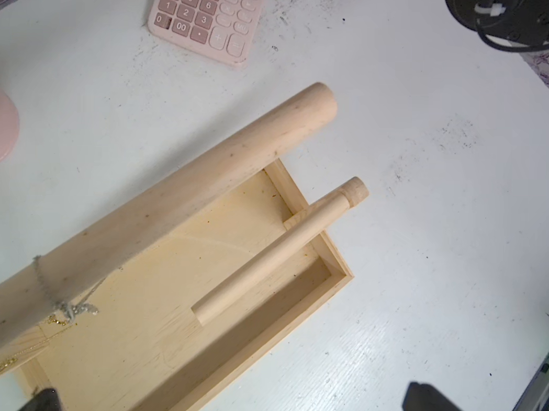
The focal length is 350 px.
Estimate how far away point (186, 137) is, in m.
0.394
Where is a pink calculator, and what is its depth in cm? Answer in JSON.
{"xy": [208, 7], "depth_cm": 40.5}
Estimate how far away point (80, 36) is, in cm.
39.1
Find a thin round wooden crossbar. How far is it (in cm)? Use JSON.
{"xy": [350, 194], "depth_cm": 25.1}
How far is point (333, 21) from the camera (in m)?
0.458
